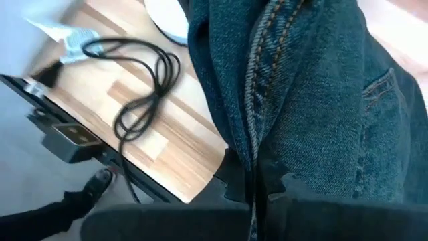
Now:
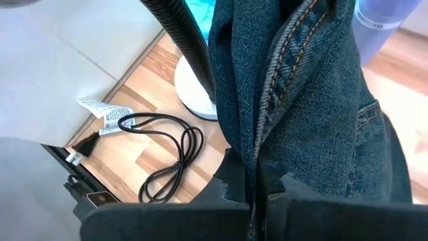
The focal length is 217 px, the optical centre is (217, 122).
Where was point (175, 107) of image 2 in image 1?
[147, 31]
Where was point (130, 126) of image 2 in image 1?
[96, 53]
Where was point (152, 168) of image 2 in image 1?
[125, 99]
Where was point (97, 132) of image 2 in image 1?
[57, 59]
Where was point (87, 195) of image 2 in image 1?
[56, 126]
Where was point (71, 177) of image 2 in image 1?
[37, 111]
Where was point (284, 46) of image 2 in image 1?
moved
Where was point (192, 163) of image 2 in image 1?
[168, 92]
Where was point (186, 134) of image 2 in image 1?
[161, 61]
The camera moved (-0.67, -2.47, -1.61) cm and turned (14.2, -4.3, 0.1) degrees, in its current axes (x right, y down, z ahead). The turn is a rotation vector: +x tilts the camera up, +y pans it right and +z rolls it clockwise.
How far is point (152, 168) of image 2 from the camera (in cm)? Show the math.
Same point in image 1: (125, 99)
Lens distortion: small
Corrected for the turn = (125, 99) rotated by (-14.2, 4.3, -0.1) degrees = (143, 153)
Disparity in y = 153 - 168 = -15 px
Pixels from centre = 153 - 122 = 31 px
Depth = (focal length × move down - pixels from centre × move ahead) / disparity = (217 × (-2.47) - 31 × (-1.61)) / (-15) = (-535.99 - (-49.91)) / (-15) = -486.08 / (-15) = 32.4 cm
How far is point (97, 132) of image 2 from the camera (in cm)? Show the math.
Same point in image 1: (57, 59)
Lens distortion: small
Corrected for the turn = (57, 59) rotated by (-14.2, 4.3, -0.1) degrees = (86, 116)
Disparity in y = 116 - 132 = -16 px
Pixels from centre = 116 - 122 = -6 px
Depth = (focal length × move down - pixels from centre × move ahead) / disparity = (217 × (-2.47) - (-6) × (-1.61)) / (-16) = (-535.99 - 9.66) / (-16) = -545.65 / (-16) = 34.1 cm
